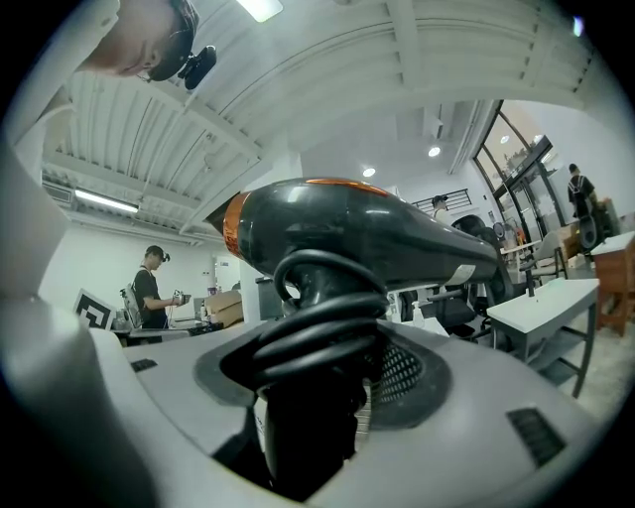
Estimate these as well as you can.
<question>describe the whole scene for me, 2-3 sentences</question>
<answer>A fisheye view shows a dark grey hair dryer with copper-orange trim up close, its black cord coiled around the handle. Behind it is a bright workshop-like room with a white beamed ceiling, tables, chairs and large windows on the right. Several people are around, including one standing at a table on the left and one leaning in at the top left with a device strapped to their head.</answer>
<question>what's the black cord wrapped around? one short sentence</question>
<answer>The black cord is wrapped around the handle of the hair dryer.</answer>
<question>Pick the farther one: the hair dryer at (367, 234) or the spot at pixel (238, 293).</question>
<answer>the spot at pixel (238, 293)</answer>
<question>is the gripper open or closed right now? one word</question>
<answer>Closed</answer>
